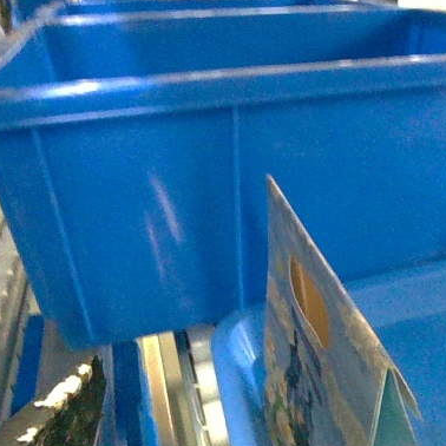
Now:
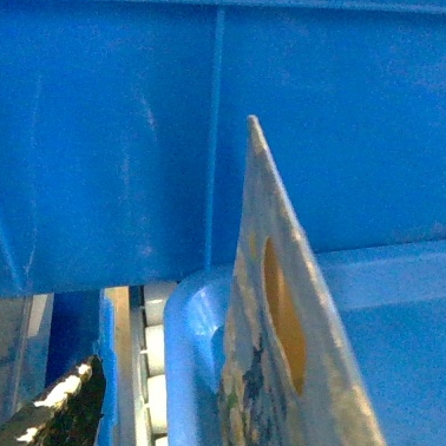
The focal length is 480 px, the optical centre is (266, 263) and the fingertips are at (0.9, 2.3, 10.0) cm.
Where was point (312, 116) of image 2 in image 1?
[312, 177]
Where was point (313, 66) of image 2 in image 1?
[308, 141]
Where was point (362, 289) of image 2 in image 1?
[375, 310]
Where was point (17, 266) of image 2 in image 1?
[90, 320]
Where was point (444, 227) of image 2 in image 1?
[434, 251]
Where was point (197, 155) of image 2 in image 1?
[227, 221]
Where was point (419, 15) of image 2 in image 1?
[385, 93]
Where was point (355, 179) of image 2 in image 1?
[354, 221]
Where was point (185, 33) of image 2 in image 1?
[211, 131]
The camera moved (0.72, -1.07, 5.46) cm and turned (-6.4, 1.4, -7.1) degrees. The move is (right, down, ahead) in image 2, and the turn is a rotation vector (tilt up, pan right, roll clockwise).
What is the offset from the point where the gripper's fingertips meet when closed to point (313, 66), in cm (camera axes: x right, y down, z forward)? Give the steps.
Match in image 1: (308, 141)
Lens distortion: small
Corrected for the turn = (308, 141) rotated by (6.4, -1.4, 7.1) degrees = (316, 88)
Disparity in y = 88 - 66 = 22 px
Pixels from centre = 88 - 263 = -175 px
Depth = (focal length × move down - pixels from centre × move ahead) / disparity = (480 × (-1.07) - (-175) × 5.46) / 22 = (-513.6 - (-955.5)) / 22 = 441.9 / 22 = 20.1 cm
Right of the camera = (x - centre x) × depth / focal length = (313 - 266) × 20.1 / 480 = 2.0 cm
Down from the camera = (y - centre y) × depth / focal length = (66 - 263) × 20.1 / 480 = -8.2 cm
Offset = (right, down, depth) - fingertips = (2.0, -8.2, 20.1) - (0.9, 2.3, 10.0) = (1.1, -10.5, 10.1) cm
Is that point where the fingertips would close? no
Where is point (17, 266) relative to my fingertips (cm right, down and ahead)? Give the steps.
Match in image 1: (90, 320)
Lens distortion: small
Corrected for the turn = (90, 320) rotated by (6.4, -1.4, 7.1) degrees = (75, 244)
Disparity in x = 75 - 17 = 58 px
Pixels from centre = 75 - 266 = -191 px
Depth = (focal length × move right - pixels from centre × move ahead) / disparity = (480 × 0.72 - (-191) × 5.46) / 58 = (345.6 - (-1042.86)) / 58 = 1388.46 / 58 = 23.9 cm
Right of the camera ≈ -12.5 cm
Down from the camera ≈ 0.1 cm
Offset = (right, down, depth) - fingertips = (-12.5, 0.1, 23.9) - (0.9, 2.3, 10.0) = (-13.4, -2.2, 13.9) cm
Is that point where the fingertips would close? no
